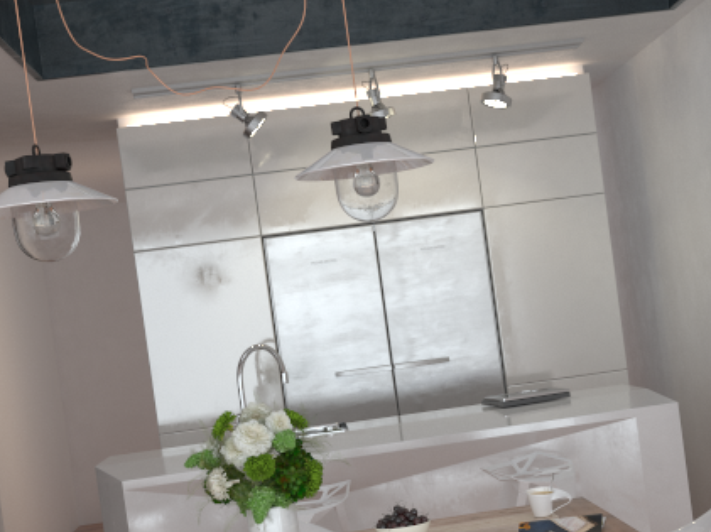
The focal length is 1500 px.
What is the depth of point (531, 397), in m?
6.397
